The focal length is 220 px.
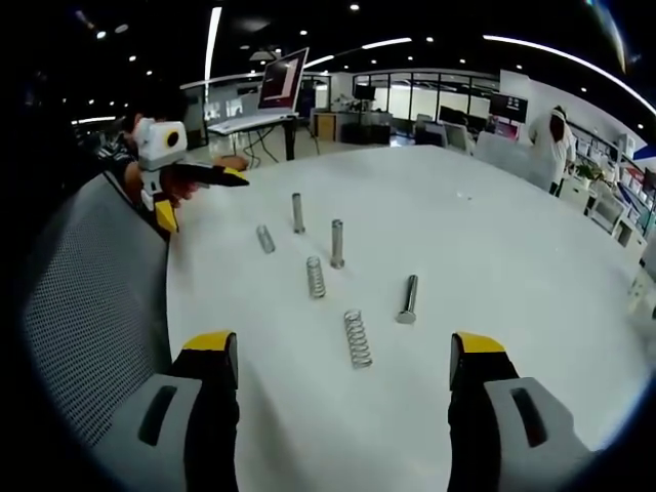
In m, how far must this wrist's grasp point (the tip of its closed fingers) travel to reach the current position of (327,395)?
0.056

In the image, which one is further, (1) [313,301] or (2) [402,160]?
(2) [402,160]

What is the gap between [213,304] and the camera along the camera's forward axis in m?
0.204

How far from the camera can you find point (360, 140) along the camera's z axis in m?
4.535

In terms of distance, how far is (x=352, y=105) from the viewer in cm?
444.7

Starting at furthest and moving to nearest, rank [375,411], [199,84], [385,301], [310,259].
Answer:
[199,84] → [310,259] → [385,301] → [375,411]

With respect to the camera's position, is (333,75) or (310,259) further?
(333,75)

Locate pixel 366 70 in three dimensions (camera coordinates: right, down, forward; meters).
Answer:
(0.852, -4.901, 4.694)

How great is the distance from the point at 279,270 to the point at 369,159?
570 mm

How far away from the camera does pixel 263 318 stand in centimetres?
19.5

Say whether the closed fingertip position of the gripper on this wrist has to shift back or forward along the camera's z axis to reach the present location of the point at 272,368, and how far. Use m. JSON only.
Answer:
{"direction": "forward", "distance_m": 0.027}

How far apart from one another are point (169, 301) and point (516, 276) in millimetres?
463

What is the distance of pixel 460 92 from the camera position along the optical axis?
3502 mm

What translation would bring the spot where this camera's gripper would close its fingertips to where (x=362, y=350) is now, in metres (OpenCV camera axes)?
(0.018, 0.030, 0.043)

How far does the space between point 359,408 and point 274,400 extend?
6.4cm

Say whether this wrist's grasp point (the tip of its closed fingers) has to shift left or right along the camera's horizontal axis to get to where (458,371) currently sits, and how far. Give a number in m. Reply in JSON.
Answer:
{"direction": "right", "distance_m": 0.049}

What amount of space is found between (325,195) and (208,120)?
18.315ft

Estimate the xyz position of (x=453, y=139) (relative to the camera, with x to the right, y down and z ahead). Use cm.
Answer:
(154.9, -136.3, 234.3)

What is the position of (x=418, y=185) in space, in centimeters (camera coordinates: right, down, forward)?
(20.5, -14.5, 50.3)

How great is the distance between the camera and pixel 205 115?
3.959 metres

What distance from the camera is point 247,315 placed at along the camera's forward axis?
0.647ft

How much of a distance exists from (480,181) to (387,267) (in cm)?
56.7

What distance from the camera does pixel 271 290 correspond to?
0.225 meters

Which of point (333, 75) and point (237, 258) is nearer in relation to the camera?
point (237, 258)

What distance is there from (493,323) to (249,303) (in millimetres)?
262

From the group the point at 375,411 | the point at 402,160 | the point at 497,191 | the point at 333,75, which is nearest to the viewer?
the point at 375,411

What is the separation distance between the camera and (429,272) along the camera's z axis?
0.247m
